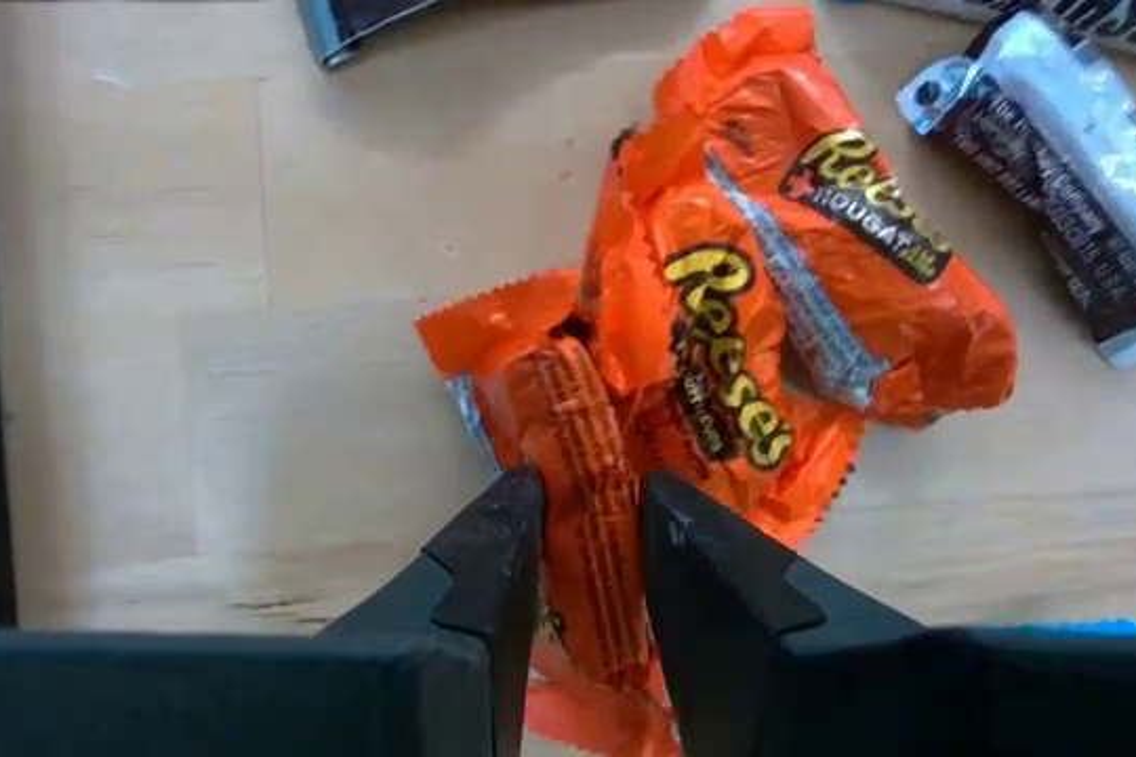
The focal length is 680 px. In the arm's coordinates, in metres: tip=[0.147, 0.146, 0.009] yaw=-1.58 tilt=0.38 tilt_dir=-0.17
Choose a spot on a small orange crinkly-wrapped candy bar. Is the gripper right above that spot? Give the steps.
Small orange crinkly-wrapped candy bar: pixel (581, 474)
Spot straight below the gripper: (595, 502)
Error right in the image ~ -0.003 m
Error up in the image ~ 0.005 m
Image right, in the arm's axes = (cos(yaw), sin(yaw)) = (cos(-1.58), sin(-1.58)) = (-0.009, -1.000)
Image up, in the arm's axes = (-sin(yaw), cos(yaw)) = (1.000, -0.009)
Move = error right * image right + error up * image up = -0.003 * (-0.009, -1.000) + 0.005 * (1.000, -0.009) = (0.005, 0.003) m
Goal = tip + move = (0.147, 0.146) + (0.005, 0.003) = (0.152, 0.149) m
Distance to move = sqrt(0.005**2 + 0.003**2) = 0.006 m
Lined up (within 0.02 m)? 0.006 < 0.02, so yes
